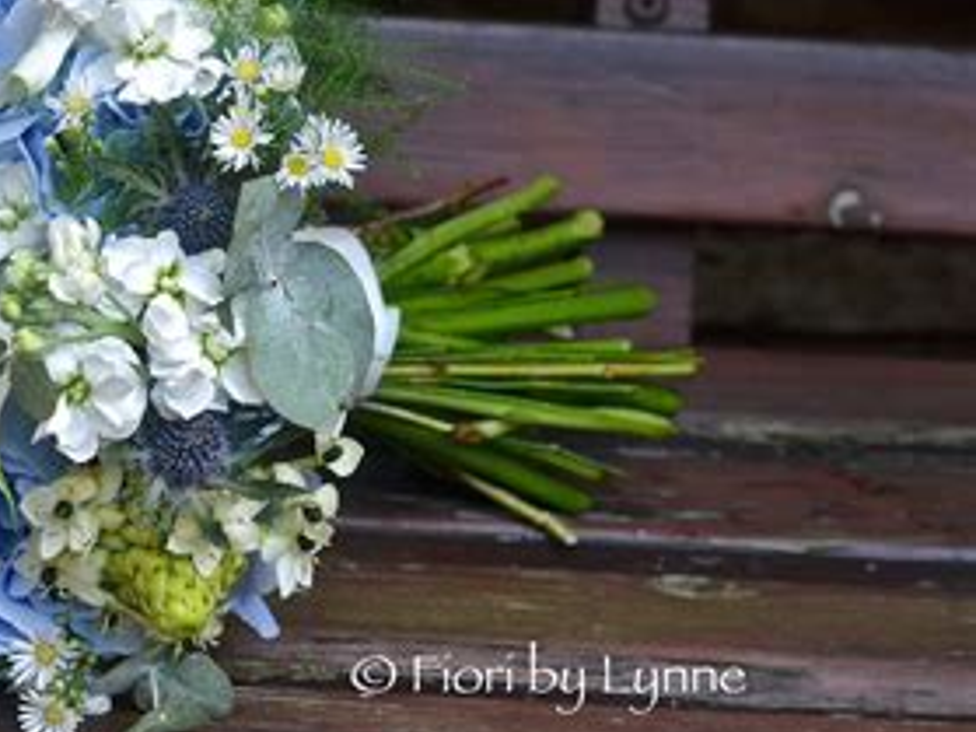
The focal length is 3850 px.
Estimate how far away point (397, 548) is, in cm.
133.1
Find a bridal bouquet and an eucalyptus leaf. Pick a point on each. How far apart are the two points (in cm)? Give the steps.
Bridal bouquet: at (40, 253), depth ≈ 113.5 cm
Eucalyptus leaf: at (309, 334), depth ≈ 115.6 cm
Difference across the image ≈ 8.4 cm
Depth difference = 115.6 − 113.5 = 2.1 cm
Distance = √(difference across the image² + depth difference²) = √(8.4² + 2.1²) = 8.7 cm
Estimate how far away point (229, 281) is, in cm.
114.4
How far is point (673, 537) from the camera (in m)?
1.348
